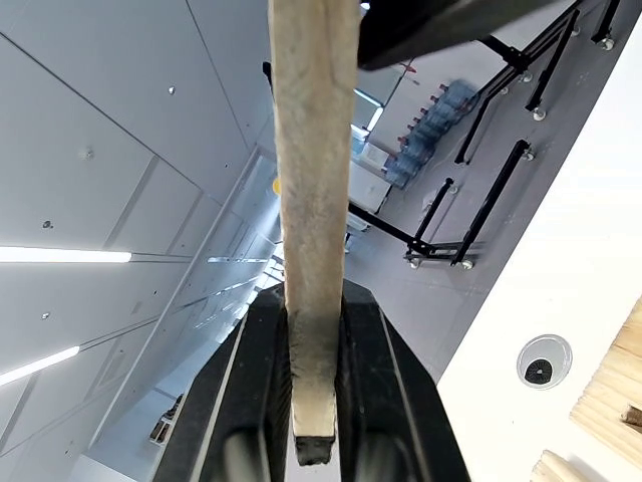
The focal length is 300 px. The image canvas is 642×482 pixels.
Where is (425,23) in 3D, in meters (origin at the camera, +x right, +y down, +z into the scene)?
(0.023, -0.053, 0.067)

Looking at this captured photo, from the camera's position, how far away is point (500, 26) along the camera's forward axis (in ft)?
0.22

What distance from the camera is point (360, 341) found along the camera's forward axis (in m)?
0.07

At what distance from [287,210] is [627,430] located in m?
0.27

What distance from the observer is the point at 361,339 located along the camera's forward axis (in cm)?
6.6

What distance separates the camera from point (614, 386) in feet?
0.71

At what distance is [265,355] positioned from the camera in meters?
0.06

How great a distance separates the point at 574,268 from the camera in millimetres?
330

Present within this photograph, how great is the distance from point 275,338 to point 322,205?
31 mm

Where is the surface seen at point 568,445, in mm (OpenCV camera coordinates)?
(204, 151, 249)

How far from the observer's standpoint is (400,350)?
6.4 cm

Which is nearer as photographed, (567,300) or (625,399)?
(625,399)

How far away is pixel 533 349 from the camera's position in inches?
12.87

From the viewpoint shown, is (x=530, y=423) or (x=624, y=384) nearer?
(x=624, y=384)

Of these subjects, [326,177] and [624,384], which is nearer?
[326,177]

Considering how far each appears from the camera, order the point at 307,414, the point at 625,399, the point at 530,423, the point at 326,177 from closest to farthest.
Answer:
the point at 326,177 → the point at 307,414 → the point at 625,399 → the point at 530,423

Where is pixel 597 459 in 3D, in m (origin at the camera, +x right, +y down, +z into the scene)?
(0.208, 0.148, 0.224)

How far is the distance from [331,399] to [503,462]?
0.31 m

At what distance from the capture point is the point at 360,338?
0.07m

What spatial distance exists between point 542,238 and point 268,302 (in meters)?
0.44

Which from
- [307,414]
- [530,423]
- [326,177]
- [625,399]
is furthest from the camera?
[530,423]

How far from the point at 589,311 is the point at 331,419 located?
0.32 meters

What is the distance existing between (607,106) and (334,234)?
54.6cm
